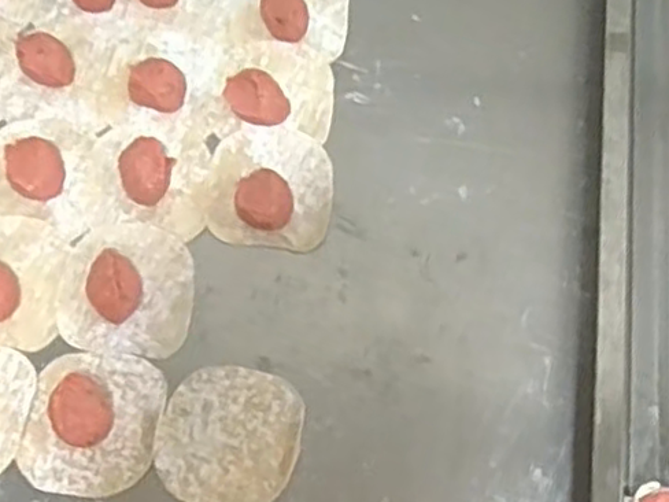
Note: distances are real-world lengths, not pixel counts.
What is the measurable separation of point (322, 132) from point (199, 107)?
8.1cm

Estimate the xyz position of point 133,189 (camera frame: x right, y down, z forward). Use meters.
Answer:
(-0.121, -0.037, 0.532)

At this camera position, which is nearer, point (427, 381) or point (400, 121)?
point (427, 381)

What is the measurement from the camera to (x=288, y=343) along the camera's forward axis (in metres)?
0.504

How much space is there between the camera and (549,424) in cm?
48.3

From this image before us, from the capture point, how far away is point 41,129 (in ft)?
1.839

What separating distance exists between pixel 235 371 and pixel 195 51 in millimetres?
220

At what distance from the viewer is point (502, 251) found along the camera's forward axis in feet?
1.718

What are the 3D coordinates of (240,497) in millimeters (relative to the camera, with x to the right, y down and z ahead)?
(-50, 132, 470)

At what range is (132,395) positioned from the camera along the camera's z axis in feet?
1.619

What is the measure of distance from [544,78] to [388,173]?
0.126m

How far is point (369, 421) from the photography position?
48.4cm

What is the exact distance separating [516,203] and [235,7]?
0.764 ft

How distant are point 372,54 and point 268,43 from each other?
70 mm

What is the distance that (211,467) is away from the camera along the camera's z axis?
477 millimetres

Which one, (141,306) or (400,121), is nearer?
(141,306)

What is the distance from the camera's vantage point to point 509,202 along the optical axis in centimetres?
53.7

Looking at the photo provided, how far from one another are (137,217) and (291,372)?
0.445 feet

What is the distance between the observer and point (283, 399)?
490 millimetres

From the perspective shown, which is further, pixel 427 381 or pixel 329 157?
pixel 329 157

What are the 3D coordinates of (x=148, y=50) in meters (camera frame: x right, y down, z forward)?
(-0.122, -0.133, 0.582)
